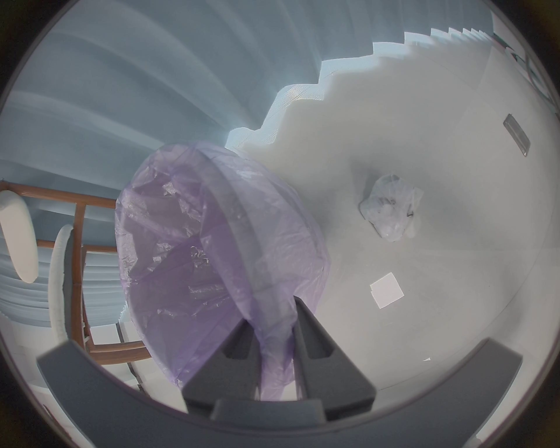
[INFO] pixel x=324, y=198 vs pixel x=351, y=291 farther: pixel x=324, y=198
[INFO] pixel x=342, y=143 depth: 32.0 centimetres
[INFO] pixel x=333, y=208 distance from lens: 31.8 centimetres
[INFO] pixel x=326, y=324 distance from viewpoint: 29.7 centimetres
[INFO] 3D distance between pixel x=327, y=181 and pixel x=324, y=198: 4.1 centimetres
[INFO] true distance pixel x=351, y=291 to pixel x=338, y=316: 6.6 centimetres
